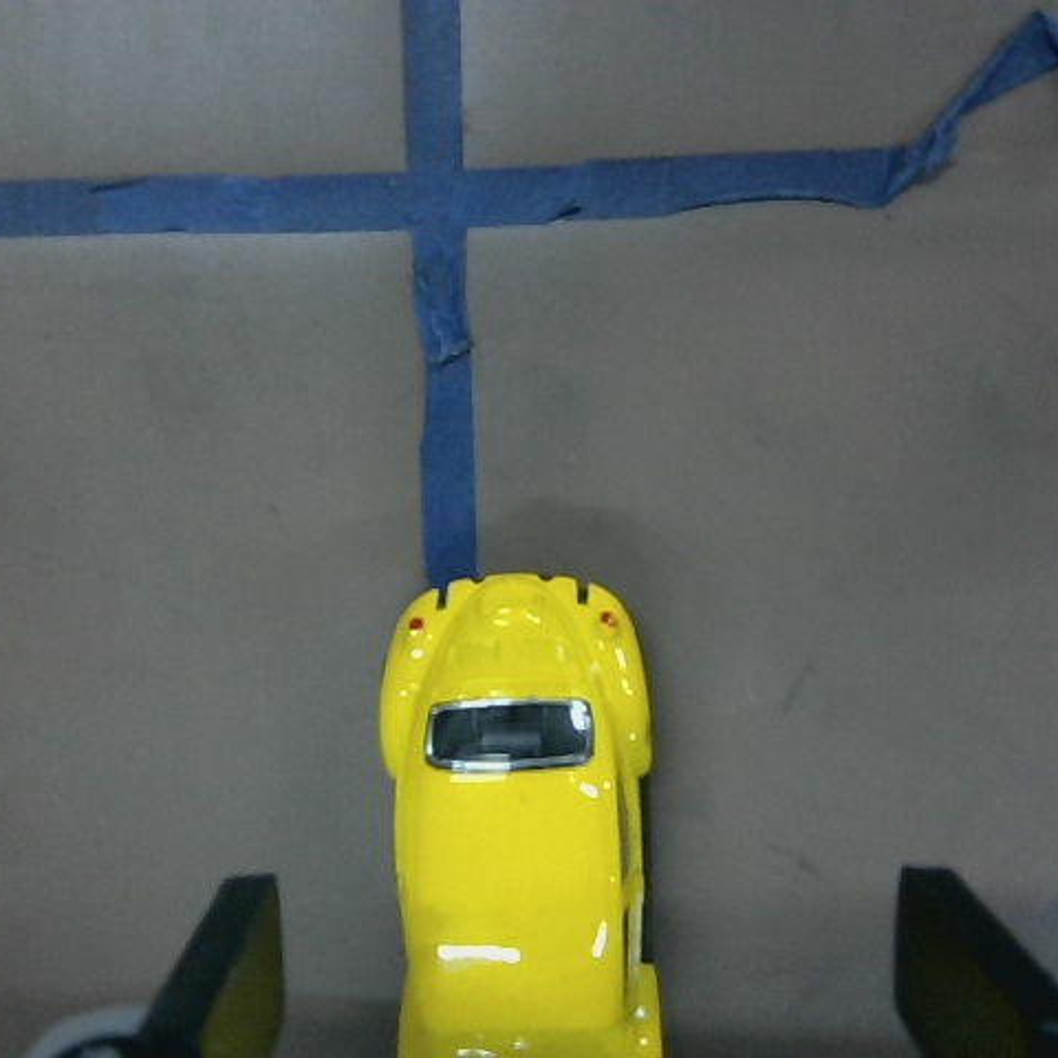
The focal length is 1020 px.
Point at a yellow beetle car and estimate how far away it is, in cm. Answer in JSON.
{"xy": [514, 699], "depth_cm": 16.1}
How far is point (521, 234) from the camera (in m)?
0.182
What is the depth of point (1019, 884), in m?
0.191
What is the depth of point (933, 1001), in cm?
13.3
